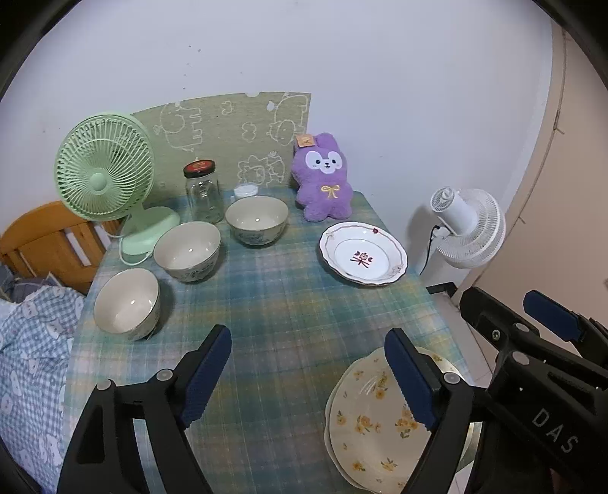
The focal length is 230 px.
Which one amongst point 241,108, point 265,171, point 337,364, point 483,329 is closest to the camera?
point 483,329

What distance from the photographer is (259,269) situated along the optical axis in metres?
0.424

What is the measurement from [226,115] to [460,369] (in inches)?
27.81

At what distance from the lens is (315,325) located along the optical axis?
353 mm

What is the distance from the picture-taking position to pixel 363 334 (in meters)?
0.346

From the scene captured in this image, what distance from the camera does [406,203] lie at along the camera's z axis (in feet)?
2.487

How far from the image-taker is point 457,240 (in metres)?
0.645

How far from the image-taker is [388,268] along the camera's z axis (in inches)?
17.26

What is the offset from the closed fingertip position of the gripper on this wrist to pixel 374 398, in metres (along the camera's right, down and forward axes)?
(0.088, 0.137, 0.128)

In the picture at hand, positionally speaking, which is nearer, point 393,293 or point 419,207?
point 393,293

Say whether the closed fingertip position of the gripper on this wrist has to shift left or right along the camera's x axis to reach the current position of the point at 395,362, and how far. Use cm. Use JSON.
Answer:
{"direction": "right", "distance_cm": 3.9}

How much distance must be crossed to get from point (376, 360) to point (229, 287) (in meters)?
0.266

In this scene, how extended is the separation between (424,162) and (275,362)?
2.367 feet

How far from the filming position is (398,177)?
2.211 feet

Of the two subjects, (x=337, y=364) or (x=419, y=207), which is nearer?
(x=337, y=364)

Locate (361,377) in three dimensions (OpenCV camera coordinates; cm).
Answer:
(6.7, 13.7, 25.9)

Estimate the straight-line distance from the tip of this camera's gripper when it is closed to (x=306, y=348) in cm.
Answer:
21.3

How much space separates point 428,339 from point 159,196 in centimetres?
72.7

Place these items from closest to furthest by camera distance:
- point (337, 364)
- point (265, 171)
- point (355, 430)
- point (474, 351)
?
point (355, 430) → point (337, 364) → point (265, 171) → point (474, 351)

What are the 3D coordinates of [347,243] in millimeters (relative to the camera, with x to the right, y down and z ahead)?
(85, -47, 482)

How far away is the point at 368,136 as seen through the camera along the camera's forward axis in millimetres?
558

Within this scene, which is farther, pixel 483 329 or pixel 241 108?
pixel 241 108

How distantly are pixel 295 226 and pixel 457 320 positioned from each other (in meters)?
1.260

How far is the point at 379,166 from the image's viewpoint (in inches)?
24.92

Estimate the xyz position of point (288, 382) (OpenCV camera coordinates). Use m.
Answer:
(-0.024, 0.158, 0.287)

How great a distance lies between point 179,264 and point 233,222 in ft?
0.432

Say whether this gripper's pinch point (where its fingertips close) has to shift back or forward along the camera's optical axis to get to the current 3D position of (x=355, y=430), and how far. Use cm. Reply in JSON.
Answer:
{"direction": "forward", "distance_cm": 8.8}
